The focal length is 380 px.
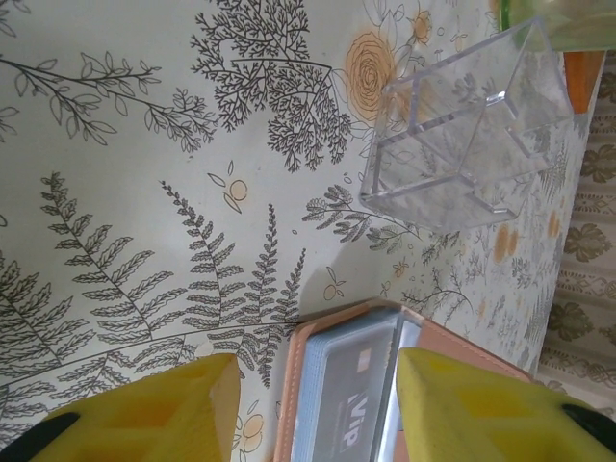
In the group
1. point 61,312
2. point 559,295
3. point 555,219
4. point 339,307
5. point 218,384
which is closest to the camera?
point 218,384

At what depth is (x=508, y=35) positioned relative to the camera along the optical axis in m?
0.152

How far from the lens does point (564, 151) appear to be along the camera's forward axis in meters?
0.504

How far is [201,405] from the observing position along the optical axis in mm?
66

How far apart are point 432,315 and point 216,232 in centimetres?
19.9

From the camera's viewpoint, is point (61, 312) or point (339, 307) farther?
point (339, 307)

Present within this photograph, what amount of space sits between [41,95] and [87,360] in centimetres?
7.1

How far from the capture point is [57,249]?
96 millimetres

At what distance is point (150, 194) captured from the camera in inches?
4.38

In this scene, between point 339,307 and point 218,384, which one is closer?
point 218,384

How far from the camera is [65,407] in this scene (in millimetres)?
66

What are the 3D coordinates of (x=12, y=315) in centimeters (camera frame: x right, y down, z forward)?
(-7.3, 2.1, 9.1)

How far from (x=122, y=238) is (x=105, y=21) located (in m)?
0.057

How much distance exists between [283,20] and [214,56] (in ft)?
0.112

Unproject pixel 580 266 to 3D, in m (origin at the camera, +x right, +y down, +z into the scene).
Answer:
(0.469, 0.060, 0.645)

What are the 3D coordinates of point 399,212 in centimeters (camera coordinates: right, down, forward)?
(4.9, -1.1, 20.6)

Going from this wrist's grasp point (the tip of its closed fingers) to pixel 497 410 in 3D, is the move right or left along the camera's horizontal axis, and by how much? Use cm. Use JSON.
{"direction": "right", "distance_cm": 3.3}

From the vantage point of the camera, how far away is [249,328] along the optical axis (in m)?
0.148

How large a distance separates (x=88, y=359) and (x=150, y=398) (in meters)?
0.048

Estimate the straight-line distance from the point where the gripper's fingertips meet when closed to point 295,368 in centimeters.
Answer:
7.5

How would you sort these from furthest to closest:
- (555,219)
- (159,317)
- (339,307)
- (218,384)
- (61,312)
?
(555,219) > (339,307) > (159,317) > (61,312) > (218,384)

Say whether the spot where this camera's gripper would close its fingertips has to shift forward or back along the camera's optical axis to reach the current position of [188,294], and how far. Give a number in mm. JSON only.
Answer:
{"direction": "forward", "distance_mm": 32}

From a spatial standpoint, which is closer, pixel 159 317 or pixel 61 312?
pixel 61 312

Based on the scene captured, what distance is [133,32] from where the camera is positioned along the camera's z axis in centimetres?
10.0

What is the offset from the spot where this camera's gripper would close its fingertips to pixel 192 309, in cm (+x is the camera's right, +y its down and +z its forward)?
(-4.2, -0.8, 3.4)

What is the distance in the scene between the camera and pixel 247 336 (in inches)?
5.83
